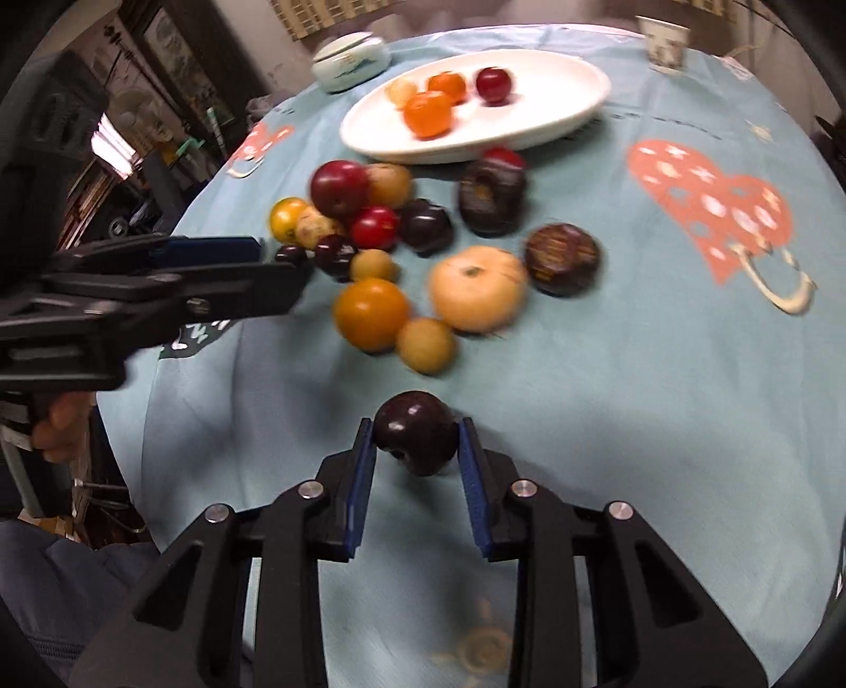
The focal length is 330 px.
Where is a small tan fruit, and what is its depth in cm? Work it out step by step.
Pixel: (427, 345)
Edge pixels: (404, 326), (449, 364)
Size in the image = sqrt((449 - 404)^2 + (364 - 326)^2) = 59 px
True size ≈ 2.7 cm
Distance from the camera = focal length * true size / size in the image = 330 * 2.7 / 59 = 15.1 cm
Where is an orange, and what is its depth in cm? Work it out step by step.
Pixel: (371, 311)
Edge pixels: (353, 345), (387, 280)
Size in the image = sqrt((387 - 353)^2 + (345 - 280)^2) = 73 px
True size ≈ 3.6 cm
Distance from the camera = focal length * true size / size in the image = 330 * 3.6 / 73 = 16.3 cm
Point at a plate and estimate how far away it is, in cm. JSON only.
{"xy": [559, 91], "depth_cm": 21.9}
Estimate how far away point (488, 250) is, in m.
0.144
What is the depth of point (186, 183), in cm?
218.9
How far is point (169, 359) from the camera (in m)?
0.226
